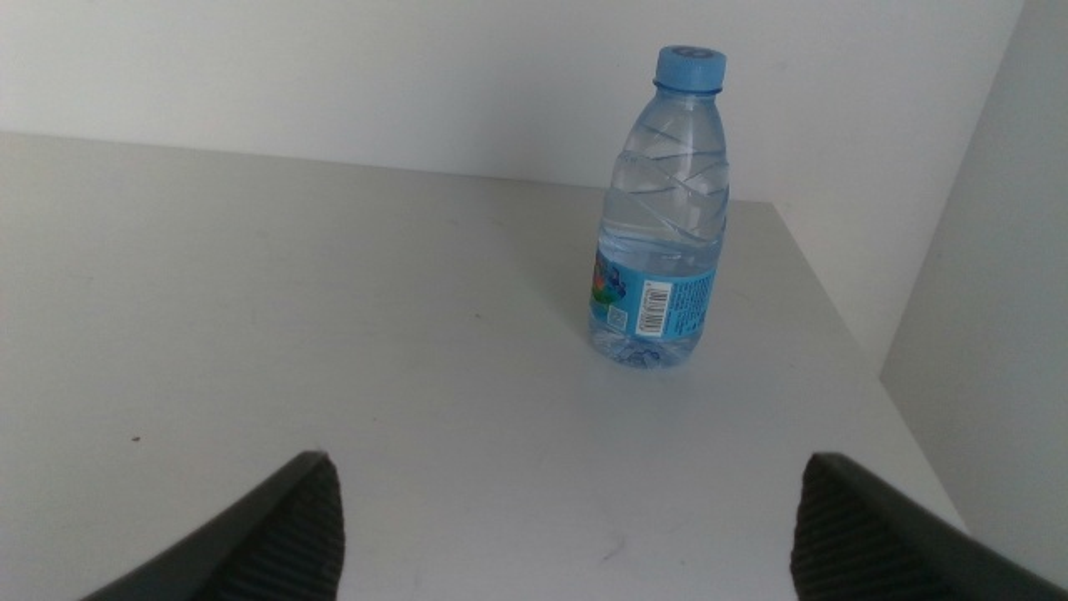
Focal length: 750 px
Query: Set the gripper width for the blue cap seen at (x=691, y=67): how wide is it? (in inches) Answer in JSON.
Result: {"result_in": 0.8}
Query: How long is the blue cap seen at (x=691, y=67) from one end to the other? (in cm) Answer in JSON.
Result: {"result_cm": 3.1}
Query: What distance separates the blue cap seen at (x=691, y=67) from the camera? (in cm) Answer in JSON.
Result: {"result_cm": 34.6}
